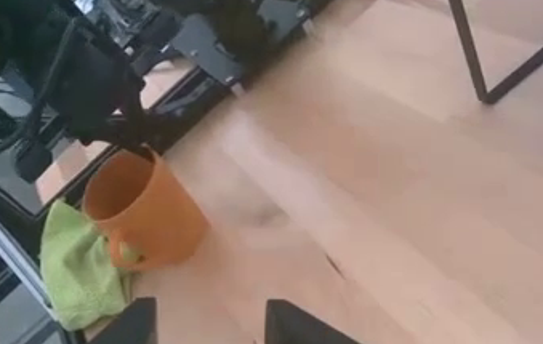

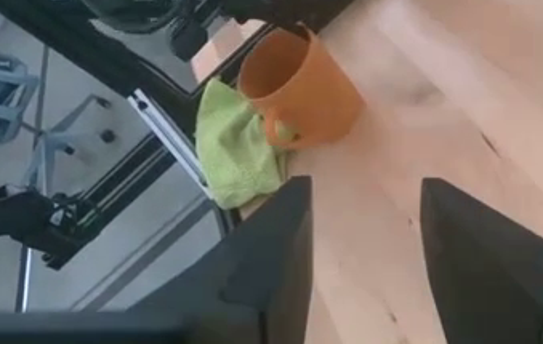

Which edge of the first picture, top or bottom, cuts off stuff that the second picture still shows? bottom
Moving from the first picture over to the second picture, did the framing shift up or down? down
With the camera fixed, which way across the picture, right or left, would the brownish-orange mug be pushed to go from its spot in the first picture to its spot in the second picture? right
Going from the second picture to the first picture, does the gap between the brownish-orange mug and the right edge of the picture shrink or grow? grow
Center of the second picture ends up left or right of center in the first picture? left
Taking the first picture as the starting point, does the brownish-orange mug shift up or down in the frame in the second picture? up
